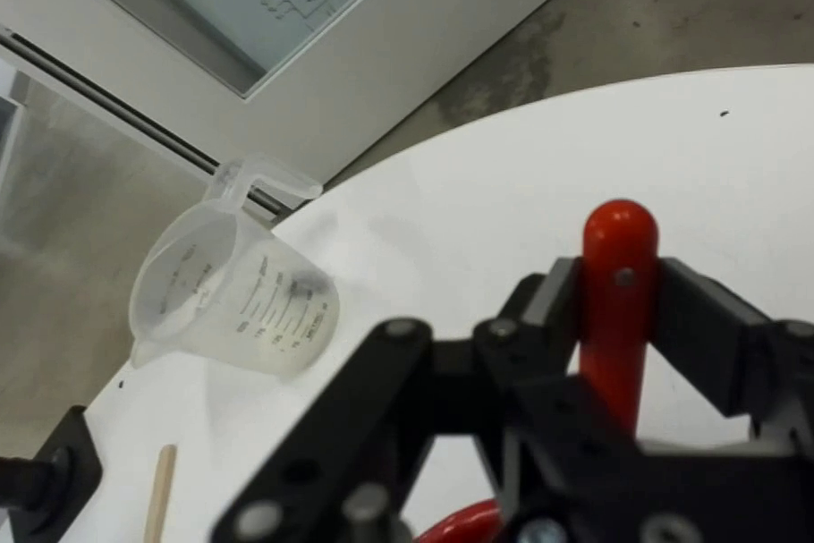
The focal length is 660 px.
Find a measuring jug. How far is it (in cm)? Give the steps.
Position in the image: (267, 301)
Opposite edges: (230, 364), (244, 161)
Apparent span = sqrt((244 - 230)^2 + (364 - 161)^2) = 203 px
Physical span: about 11.3 cm
Distance = focal length * physical span / apparent span = 660 * 11.3 / 203 = 36.7 cm
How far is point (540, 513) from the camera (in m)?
0.077
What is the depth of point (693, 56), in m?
1.291
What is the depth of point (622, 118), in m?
0.339
